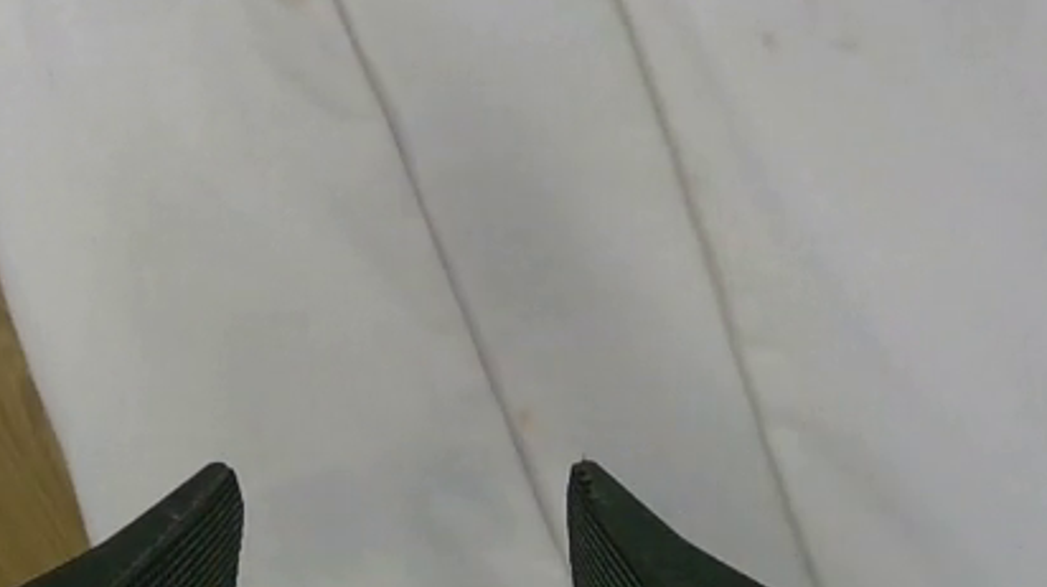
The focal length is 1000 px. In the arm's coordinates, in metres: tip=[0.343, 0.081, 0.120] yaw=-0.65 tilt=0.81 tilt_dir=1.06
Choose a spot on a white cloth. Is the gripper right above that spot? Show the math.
White cloth: at (677, 141)
Spot straight below the gripper: (471, 404)
Offset right in the image ≈ 0.050 m
Offset up in the image ≈ 0.063 m
Image right, in the arm's axes = (cos(yaw), sin(yaw)) = (cos(-0.65), sin(-0.65)) = (0.796, -0.605)
Image up, in the arm's axes = (-sin(yaw), cos(yaw)) = (0.605, 0.796)
Move = offset right * image right + offset up * image up = 0.050 * (0.796, -0.605) + 0.063 * (0.605, 0.796) = (0.078, 0.020) m
New position = tip + move = (0.343, 0.081) + (0.078, 0.020) = (0.421, 0.101) m
Distance to move = sqrt(0.078^2 + 0.020^2) = 0.081 m
Lined up (within 0.02 m)? 0.081 >= 0.02, so no
